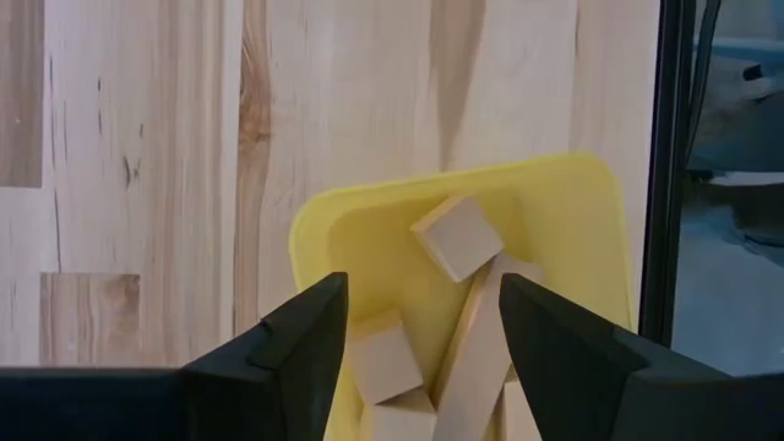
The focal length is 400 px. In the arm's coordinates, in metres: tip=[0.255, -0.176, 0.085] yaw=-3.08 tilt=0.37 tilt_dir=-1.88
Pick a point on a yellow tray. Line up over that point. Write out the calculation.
Yellow tray: at (393, 275)
Where the gripper would land: (389, 260)
Offset right in the image ≈ 0.003 m
Offset up in the image ≈ -0.007 m
Image right, in the arm's axes = (cos(yaw), sin(yaw)) = (cos(-3.08), sin(-3.08)) = (-0.998, -0.062)
Image up, in the arm's axes = (-sin(yaw), cos(yaw)) = (0.062, -0.998)
Move = offset right × image right + offset up × image up = 0.003 × (-0.998, -0.062) + (-0.007) × (0.062, -0.998) = (-0.003, 0.007) m
Goal = tip + move = (0.255, -0.176) + (-0.003, 0.007) = (0.252, -0.169) m
Distance to move = √((-0.003)² + 0.007²) = 0.008 m
Lined up already (within 0.02 m)? 0.008 < 0.02, so yes
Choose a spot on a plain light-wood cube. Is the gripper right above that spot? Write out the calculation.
Plain light-wood cube: at (518, 423)
Where the gripper would land: (389, 260)
Offset right in the image ≈ 0.065 m
Offset up in the image ≈ -0.082 m
Image right, in the arm's axes = (cos(yaw), sin(yaw)) = (cos(-3.08), sin(-3.08)) = (-0.998, -0.062)
Image up, in the arm's axes = (-sin(yaw), cos(yaw)) = (0.062, -0.998)
Move = offset right × image right + offset up × image up = 0.065 × (-0.998, -0.062) + (-0.082) × (0.062, -0.998) = (-0.070, 0.078) m
Goal = tip + move = (0.255, -0.176) + (-0.070, 0.078) = (0.185, -0.098) m
Distance to move = √((-0.070)² + 0.078²) = 0.105 m
Lined up (within 0.02 m)? 0.105 ≥ 0.02, so no
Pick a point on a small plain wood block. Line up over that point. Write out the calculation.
Small plain wood block: at (398, 420)
Where the gripper would land: (389, 260)
Offset right in the image ≈ 0.001 m
Offset up in the image ≈ -0.069 m
Image right, in the arm's axes = (cos(yaw), sin(yaw)) = (cos(-3.08), sin(-3.08)) = (-0.998, -0.062)
Image up, in the arm's axes = (-sin(yaw), cos(yaw)) = (0.062, -0.998)
Move = offset right × image right + offset up × image up = 0.001 × (-0.998, -0.062) + (-0.069) × (0.062, -0.998) = (-0.005, 0.069) m
Goal = tip + move = (0.255, -0.176) + (-0.005, 0.069) = (0.250, -0.107) m
Distance to move = √((-0.005)² + 0.069²) = 0.069 m
Lined up already (within 0.02 m)? 0.069 ≥ 0.02, so no
